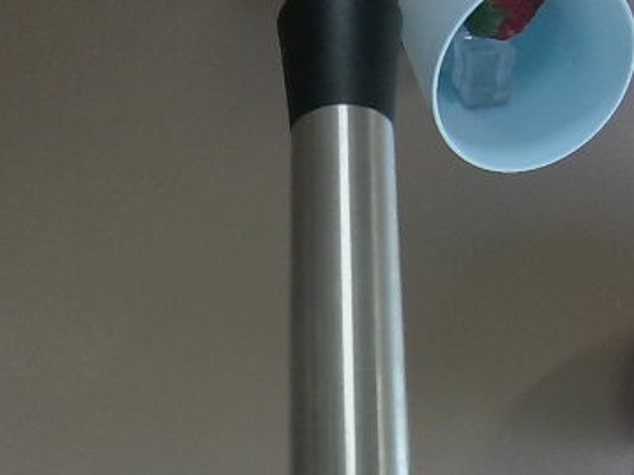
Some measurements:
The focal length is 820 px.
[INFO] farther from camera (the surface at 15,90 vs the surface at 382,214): the surface at 15,90
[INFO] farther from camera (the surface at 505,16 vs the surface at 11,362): the surface at 11,362
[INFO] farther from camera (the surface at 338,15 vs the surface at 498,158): the surface at 498,158
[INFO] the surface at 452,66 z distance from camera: 35.4cm
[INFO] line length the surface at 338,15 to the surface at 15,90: 22.3cm
